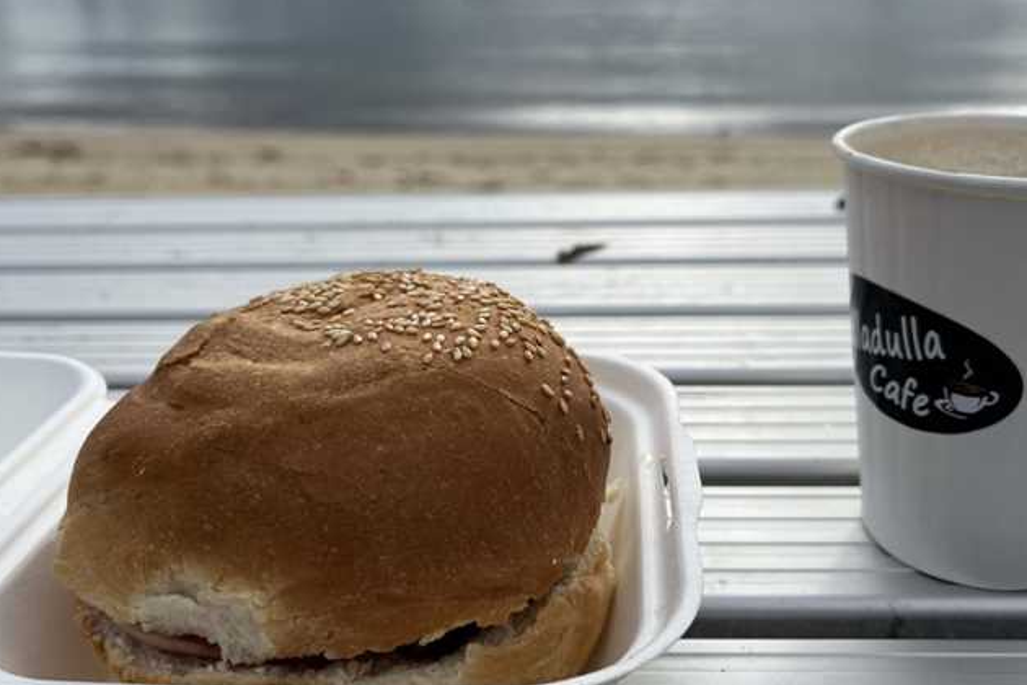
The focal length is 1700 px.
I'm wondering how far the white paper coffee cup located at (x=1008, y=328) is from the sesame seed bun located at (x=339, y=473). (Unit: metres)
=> Roughly 0.155 meters.
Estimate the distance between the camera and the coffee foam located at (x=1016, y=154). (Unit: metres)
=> Roughly 0.433 meters.
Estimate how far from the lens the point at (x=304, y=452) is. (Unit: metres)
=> It's about 0.341 meters away.
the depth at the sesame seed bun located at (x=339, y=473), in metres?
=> Looks like 0.340 meters.
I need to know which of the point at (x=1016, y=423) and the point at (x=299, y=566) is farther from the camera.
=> The point at (x=1016, y=423) is the more distant one.
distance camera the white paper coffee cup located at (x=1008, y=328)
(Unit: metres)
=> 0.384 meters or so.
